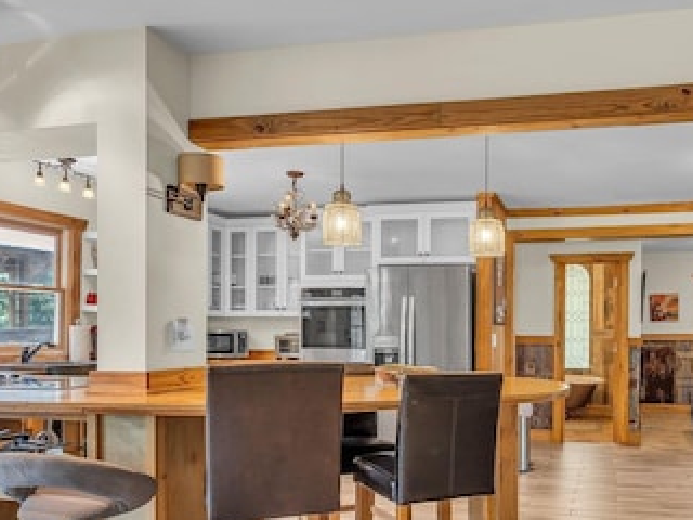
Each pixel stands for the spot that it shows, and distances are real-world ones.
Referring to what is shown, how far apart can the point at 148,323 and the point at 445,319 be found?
304cm

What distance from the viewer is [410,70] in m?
3.13

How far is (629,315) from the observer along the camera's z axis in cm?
655

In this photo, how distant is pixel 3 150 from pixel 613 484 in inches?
174

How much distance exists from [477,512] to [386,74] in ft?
7.04

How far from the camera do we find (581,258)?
6947mm

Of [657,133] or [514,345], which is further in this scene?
[514,345]

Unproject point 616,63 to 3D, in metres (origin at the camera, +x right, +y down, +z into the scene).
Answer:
(1.17, -0.84, 2.78)

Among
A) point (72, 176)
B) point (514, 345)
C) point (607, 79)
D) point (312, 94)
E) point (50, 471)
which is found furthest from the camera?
point (514, 345)

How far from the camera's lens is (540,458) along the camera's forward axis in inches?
223

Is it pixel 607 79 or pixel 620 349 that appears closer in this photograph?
pixel 607 79

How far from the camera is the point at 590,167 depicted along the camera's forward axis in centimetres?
467

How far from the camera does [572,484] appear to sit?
4637mm

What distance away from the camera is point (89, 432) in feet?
8.96

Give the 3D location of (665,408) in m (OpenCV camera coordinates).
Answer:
(4.65, 2.15, 8.78)

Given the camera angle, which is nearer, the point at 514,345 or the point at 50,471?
the point at 50,471

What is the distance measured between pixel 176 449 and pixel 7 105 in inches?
72.6

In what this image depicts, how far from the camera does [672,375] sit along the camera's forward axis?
8.85 m

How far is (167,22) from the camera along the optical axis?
317cm

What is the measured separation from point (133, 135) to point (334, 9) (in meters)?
1.04

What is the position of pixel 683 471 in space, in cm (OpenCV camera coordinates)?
(282, 177, 498)

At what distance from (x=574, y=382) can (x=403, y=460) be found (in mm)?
5869

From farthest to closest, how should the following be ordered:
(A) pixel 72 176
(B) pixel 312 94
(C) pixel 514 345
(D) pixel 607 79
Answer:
(C) pixel 514 345 > (A) pixel 72 176 > (B) pixel 312 94 > (D) pixel 607 79
